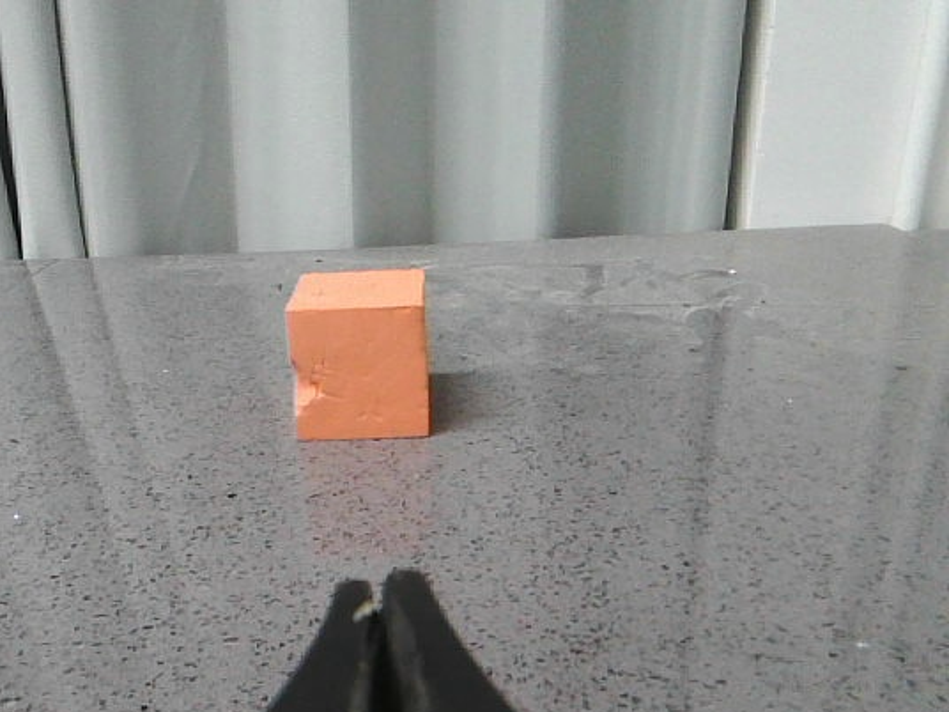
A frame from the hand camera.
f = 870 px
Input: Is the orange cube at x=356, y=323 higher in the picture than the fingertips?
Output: Yes.
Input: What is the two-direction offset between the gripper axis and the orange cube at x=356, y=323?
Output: 13 mm to the left / 25 mm down.
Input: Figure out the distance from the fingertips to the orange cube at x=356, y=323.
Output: Approximately 257 mm.
